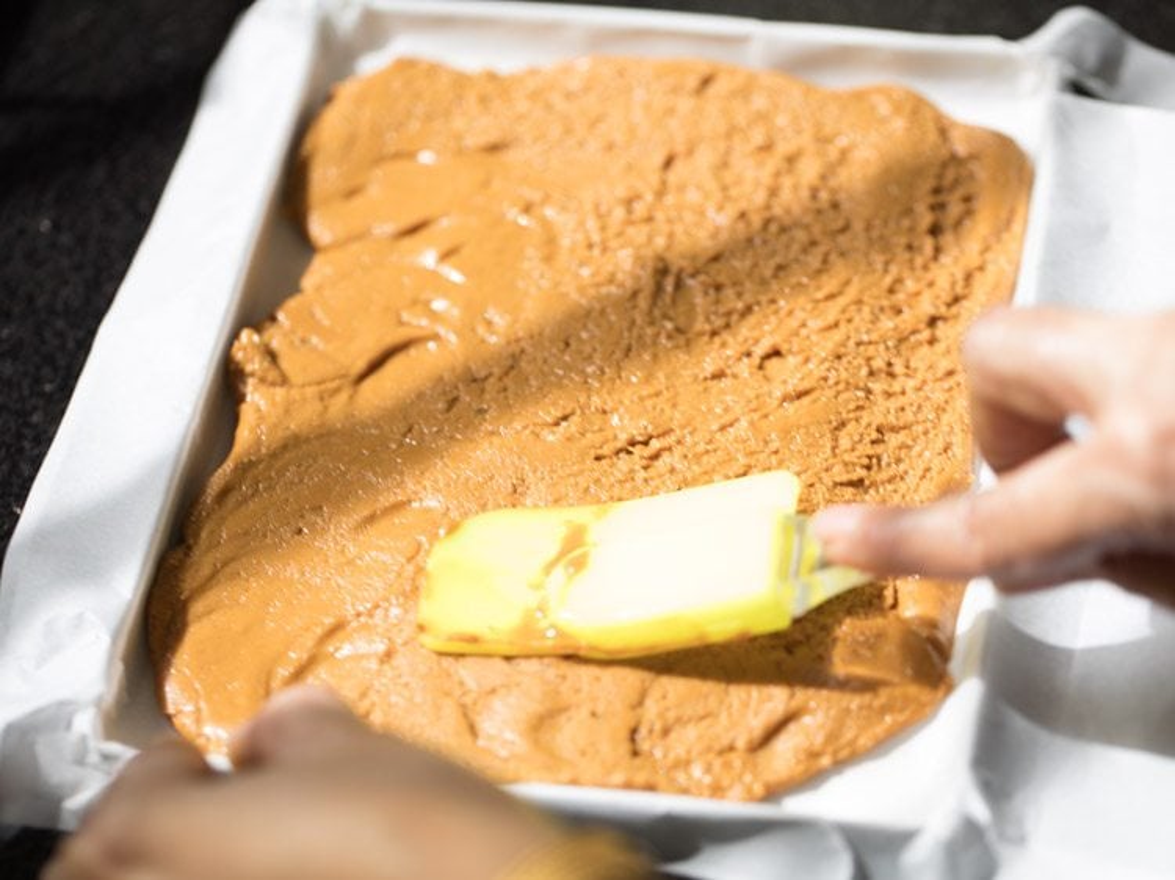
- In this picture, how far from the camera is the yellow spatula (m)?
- 0.555 metres
